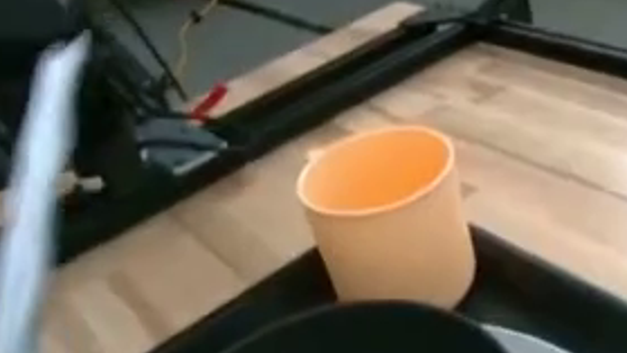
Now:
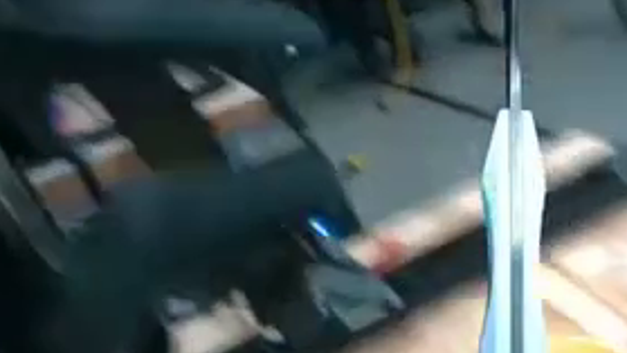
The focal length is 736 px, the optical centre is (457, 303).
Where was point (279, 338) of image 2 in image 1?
[100, 185]
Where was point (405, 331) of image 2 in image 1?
[238, 180]
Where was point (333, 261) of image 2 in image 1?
[154, 112]
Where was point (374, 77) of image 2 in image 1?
out of view
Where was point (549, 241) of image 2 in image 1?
[375, 94]
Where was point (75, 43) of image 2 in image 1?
moved
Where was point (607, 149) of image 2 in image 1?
[427, 8]
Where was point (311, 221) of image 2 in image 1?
moved
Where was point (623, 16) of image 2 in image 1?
out of view
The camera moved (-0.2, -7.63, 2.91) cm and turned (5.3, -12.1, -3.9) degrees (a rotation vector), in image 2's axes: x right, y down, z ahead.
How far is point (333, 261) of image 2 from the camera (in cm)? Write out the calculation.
Same point in image 1: (154, 112)
Lens distortion: small
Corrected for the turn = (154, 112) rotated by (-5.3, 12.1, 3.9) degrees = (338, 179)
Disparity in y = 179 - 261 = -82 px
Pixels from centre = 179 - 303 = -124 px
Depth = (focal length × move down - pixels from centre × move ahead) / disparity = (736 × (-7.63) - (-124) × 2.91) / (-82) = (-5615.68 - (-360.84)) / (-82) = -5254.84 / (-82) = 64.1 cm
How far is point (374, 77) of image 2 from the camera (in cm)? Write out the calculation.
Same point in image 1: out of view, so can't triangulate
Depth by eye ≈ 449.1 cm
